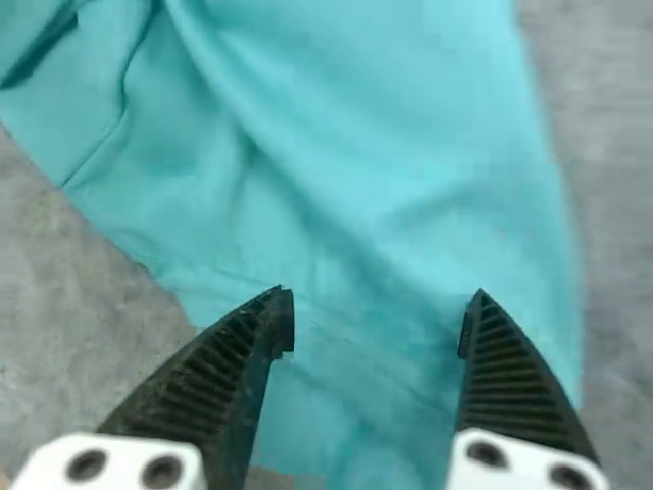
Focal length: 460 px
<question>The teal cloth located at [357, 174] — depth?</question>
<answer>14.2 cm</answer>
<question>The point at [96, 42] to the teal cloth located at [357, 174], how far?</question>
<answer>8.9 cm</answer>
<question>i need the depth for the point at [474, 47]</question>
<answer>13.4 cm</answer>
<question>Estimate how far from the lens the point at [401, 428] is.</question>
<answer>15.3 cm</answer>
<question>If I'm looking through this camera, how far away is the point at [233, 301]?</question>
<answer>15.2 cm</answer>
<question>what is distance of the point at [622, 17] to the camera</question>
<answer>14.1 cm</answer>
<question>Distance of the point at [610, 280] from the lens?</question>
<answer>15.5 cm</answer>
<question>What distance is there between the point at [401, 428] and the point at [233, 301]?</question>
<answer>6.9 cm</answer>
